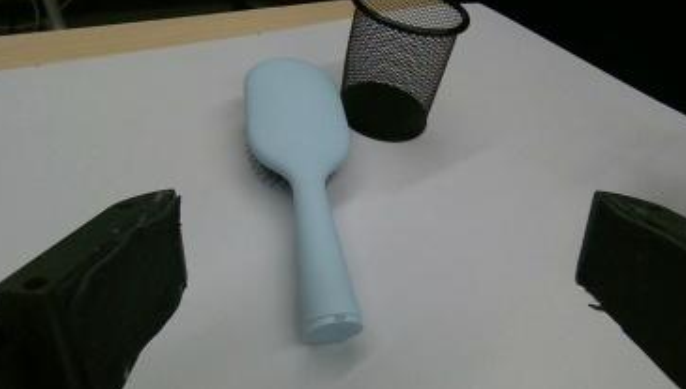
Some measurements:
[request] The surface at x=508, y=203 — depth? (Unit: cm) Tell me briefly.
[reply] The estimated depth of the surface at x=508, y=203 from the camera is 31.7cm.
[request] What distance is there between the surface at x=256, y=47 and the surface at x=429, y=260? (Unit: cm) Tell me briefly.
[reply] The distance of the surface at x=256, y=47 from the surface at x=429, y=260 is about 28.5cm.
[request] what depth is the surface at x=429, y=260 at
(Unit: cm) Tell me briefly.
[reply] The surface at x=429, y=260 has a depth from the camera of 26.4cm.
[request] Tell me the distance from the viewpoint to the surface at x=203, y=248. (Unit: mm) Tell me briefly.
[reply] The surface at x=203, y=248 appears at a camera distance of 242mm.
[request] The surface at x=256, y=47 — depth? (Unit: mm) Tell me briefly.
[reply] The surface at x=256, y=47 lies at roughly 419mm from the camera.
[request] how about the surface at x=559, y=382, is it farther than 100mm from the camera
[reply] Yes.
